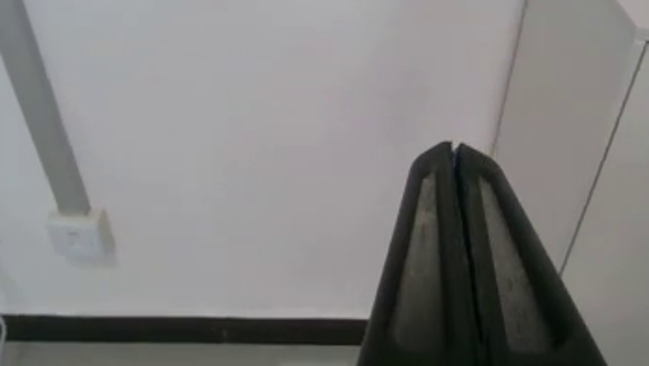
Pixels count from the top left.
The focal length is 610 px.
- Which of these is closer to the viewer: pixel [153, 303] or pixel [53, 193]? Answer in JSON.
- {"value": "pixel [53, 193]"}
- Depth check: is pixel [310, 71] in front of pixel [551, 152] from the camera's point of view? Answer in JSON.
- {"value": false}
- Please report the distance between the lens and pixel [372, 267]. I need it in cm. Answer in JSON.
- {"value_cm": 96.8}
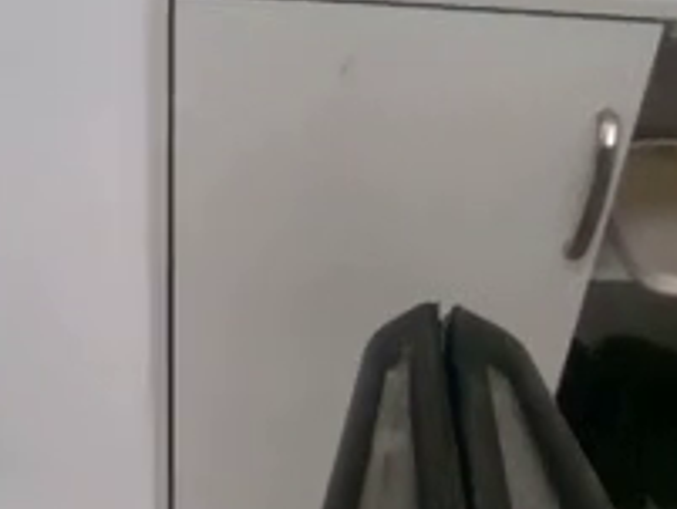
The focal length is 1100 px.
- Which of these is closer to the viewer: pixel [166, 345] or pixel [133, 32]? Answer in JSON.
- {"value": "pixel [166, 345]"}
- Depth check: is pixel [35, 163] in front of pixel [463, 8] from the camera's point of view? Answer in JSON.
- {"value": false}
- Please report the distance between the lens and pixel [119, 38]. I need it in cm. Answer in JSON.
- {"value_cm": 86.6}
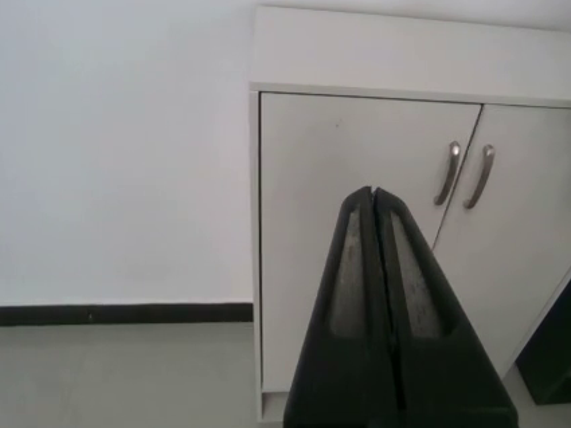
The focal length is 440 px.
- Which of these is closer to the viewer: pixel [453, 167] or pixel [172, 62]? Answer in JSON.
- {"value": "pixel [453, 167]"}
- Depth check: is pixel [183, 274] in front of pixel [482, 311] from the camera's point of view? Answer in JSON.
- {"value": false}
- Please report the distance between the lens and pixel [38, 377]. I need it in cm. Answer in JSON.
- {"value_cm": 107.1}
